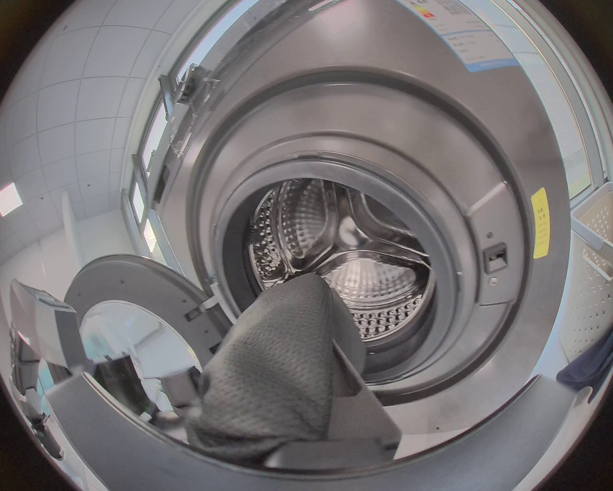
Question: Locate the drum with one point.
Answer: x=344, y=256

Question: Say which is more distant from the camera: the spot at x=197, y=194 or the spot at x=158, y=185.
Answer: The spot at x=158, y=185

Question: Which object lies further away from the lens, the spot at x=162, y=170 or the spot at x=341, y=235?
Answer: The spot at x=341, y=235

